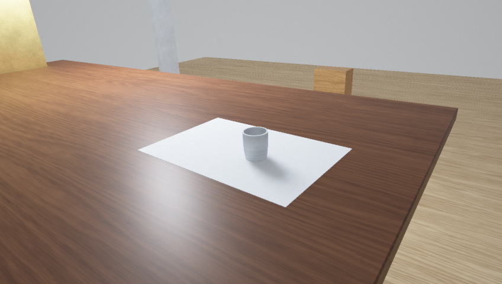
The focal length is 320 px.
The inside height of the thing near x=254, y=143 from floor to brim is 1.5 in.
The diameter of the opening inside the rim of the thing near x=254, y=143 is 1.5 in.
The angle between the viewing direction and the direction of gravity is 67 deg.
